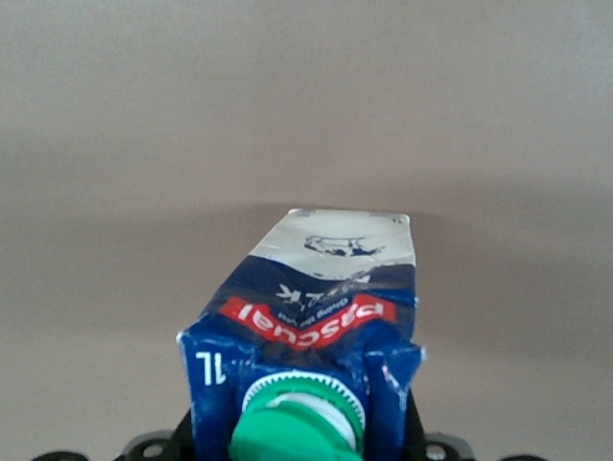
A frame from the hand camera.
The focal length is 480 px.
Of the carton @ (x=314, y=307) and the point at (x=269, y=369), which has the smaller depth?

The point at (x=269, y=369) is closer to the camera.

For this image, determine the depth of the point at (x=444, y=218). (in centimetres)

It's about 34.4 centimetres away.

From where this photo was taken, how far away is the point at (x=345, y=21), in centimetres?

Close to 31.0 centimetres.

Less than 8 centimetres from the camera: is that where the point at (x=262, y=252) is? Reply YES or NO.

NO

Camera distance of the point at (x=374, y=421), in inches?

About 4.3 inches.

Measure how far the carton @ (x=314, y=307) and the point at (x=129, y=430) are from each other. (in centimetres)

About 34.9 centimetres.

